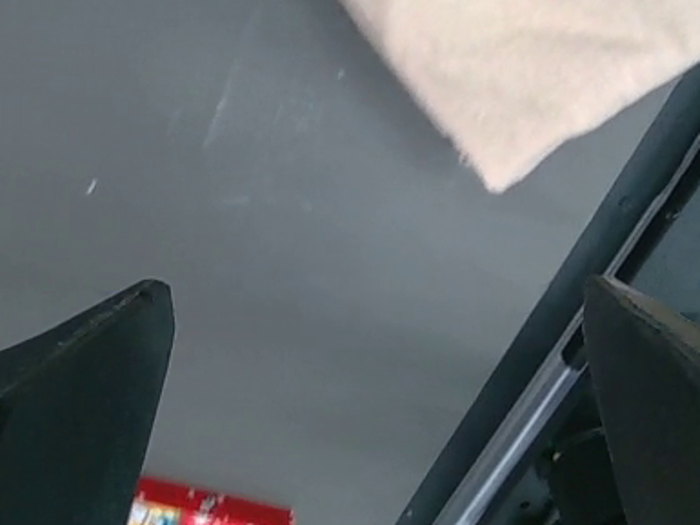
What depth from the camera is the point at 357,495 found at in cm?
44.7

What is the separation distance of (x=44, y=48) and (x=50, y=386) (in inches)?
8.65

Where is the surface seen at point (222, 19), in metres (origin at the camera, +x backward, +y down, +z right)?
(-0.275, -0.096, -0.050)

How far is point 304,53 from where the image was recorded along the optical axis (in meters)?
0.286

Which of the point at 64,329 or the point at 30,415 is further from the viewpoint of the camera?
the point at 64,329

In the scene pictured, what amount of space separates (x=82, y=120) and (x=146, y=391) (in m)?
0.193

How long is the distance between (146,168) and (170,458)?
184 mm

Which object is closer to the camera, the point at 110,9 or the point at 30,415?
the point at 30,415

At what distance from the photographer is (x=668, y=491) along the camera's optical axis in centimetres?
10.6

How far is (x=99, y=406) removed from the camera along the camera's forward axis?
11.4 cm

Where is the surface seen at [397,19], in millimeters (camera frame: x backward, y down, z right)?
(-244, -86, 17)

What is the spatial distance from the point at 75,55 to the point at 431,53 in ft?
0.464

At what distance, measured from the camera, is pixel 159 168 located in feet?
1.017

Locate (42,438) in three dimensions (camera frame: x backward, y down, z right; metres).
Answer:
(-0.096, 0.023, -0.040)

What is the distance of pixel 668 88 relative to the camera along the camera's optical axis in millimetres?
307

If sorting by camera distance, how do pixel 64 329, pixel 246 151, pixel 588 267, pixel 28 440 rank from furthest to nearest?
pixel 588 267 > pixel 246 151 > pixel 64 329 > pixel 28 440

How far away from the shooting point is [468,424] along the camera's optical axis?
0.432 metres

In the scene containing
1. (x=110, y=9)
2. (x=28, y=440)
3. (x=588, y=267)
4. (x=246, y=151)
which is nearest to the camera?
(x=28, y=440)

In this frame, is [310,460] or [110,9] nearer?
[110,9]

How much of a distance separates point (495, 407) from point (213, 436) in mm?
165

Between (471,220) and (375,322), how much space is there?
0.075 m

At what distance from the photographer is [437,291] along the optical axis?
0.363m

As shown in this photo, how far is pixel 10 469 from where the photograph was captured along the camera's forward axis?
89 mm
